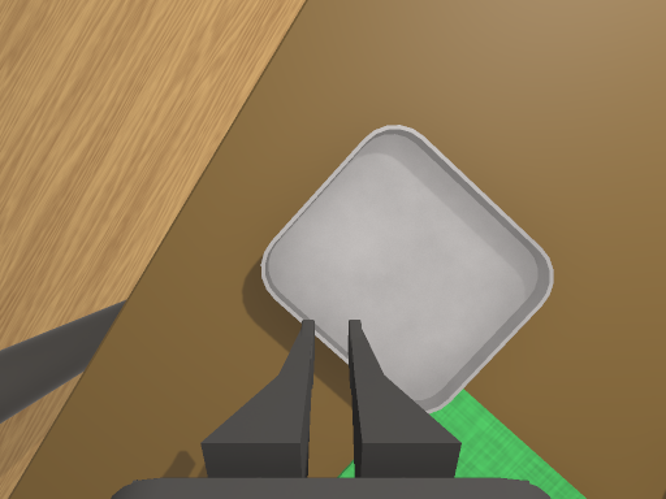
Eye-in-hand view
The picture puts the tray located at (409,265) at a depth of 0.266 m.
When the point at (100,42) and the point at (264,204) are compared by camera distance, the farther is the point at (100,42).
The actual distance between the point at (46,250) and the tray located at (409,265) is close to 1.096 m.
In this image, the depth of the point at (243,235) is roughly 0.269 m.
